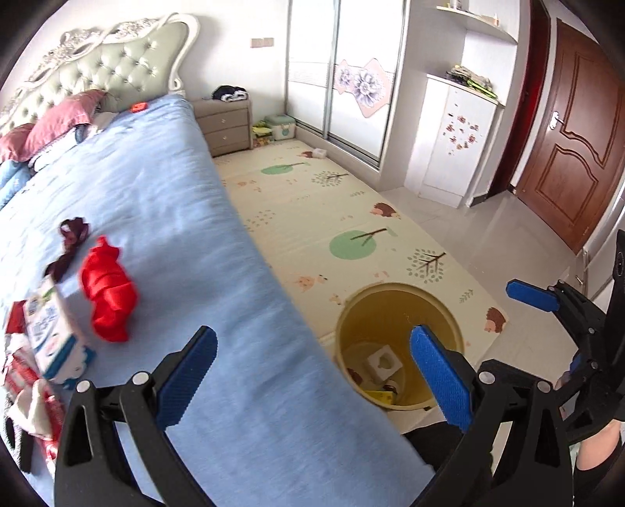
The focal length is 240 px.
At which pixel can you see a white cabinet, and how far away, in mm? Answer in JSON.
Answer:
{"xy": [457, 140], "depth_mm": 994}

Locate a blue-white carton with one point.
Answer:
(53,335)

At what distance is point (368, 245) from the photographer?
0.983 metres

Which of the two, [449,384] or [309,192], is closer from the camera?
[449,384]

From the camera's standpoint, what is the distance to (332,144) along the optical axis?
148.8 centimetres

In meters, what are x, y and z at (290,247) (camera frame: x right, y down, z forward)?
(-0.091, -0.054, 0.945)

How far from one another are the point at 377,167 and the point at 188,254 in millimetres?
1262

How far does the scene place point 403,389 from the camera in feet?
1.898

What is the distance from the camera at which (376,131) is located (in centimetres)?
116.0

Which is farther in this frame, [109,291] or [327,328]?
[327,328]

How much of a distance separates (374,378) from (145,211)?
0.642m

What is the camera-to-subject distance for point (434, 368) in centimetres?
8.2

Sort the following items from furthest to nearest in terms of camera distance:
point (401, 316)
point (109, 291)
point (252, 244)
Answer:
1. point (401, 316)
2. point (252, 244)
3. point (109, 291)

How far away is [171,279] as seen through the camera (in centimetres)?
19.3

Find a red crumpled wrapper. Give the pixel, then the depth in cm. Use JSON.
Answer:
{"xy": [109, 289], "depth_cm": 13.8}

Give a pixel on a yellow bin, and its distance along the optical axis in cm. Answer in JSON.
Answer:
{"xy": [352, 312], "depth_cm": 50.5}

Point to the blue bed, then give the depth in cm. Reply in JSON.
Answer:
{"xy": [176, 218], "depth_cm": 25.6}

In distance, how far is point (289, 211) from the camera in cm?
110.1

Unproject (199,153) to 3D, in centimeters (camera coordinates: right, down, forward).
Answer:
(-23.1, -21.7, 41.3)

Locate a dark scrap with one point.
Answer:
(72, 234)

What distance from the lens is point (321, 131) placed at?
1559 millimetres

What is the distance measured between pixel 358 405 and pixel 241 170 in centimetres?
148.8

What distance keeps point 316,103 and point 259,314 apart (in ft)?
5.740
